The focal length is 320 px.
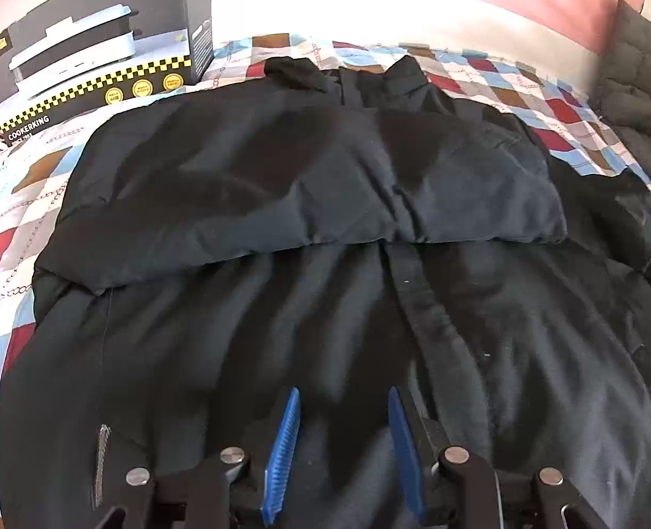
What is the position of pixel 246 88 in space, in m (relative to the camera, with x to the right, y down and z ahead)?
(-0.089, -0.198, 0.314)

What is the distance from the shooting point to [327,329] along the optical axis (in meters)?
0.149

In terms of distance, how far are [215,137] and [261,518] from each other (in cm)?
22.4

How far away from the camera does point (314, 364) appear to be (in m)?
0.135

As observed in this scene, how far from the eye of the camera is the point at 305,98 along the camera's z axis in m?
0.302

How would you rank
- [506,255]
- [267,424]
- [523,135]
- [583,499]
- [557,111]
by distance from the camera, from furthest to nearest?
1. [557,111]
2. [523,135]
3. [506,255]
4. [267,424]
5. [583,499]

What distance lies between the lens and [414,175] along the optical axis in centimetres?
19.5

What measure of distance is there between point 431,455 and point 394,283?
115 millimetres

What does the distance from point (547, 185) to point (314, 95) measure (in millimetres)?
237

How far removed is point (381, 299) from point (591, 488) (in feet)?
0.500

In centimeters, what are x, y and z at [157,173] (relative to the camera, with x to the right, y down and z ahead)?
(-11.1, -6.4, 19.0)

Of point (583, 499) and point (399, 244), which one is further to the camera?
point (399, 244)

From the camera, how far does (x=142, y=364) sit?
131 mm

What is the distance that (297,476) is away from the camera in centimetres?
10.1

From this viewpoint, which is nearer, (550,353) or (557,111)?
(550,353)

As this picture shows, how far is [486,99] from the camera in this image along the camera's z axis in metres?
0.482

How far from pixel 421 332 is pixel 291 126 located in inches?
6.89

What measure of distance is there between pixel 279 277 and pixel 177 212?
69 millimetres

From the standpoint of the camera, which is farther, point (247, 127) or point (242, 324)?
point (247, 127)

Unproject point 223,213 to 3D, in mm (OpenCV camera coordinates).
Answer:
(-53, -27, 160)

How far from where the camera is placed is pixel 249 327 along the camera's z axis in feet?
0.486

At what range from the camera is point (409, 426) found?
3.31 inches

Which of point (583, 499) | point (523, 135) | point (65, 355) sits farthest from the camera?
point (523, 135)
